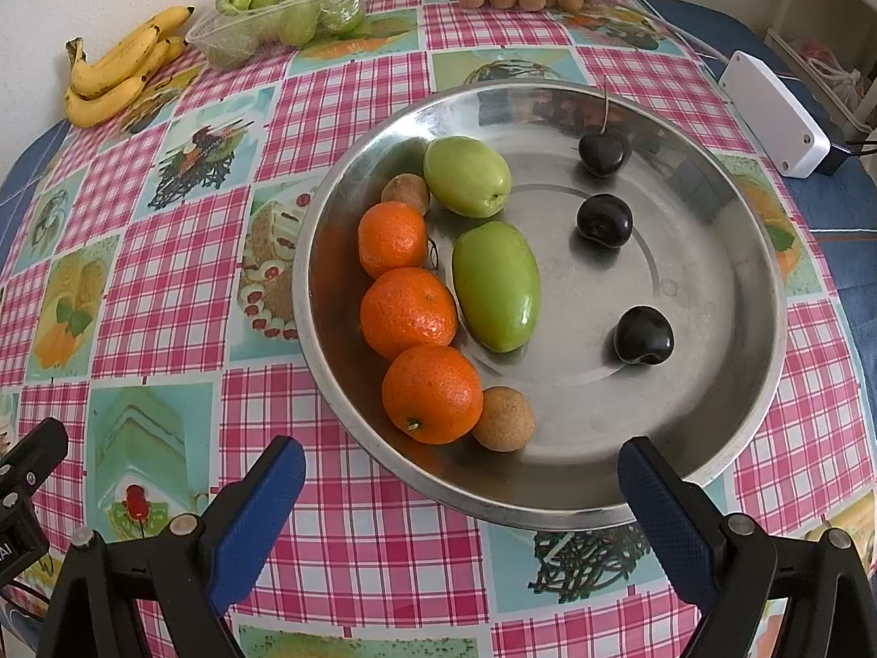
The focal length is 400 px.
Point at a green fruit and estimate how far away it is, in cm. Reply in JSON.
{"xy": [494, 266], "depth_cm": 15.5}
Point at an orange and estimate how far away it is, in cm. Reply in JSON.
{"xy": [429, 391], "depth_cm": 13.1}
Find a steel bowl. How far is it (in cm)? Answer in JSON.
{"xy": [698, 261], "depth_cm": 18.6}
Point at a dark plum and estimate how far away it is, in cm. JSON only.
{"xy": [644, 337], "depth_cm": 15.6}
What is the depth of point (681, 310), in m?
0.179
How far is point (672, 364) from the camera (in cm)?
17.0
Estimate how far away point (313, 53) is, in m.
0.276
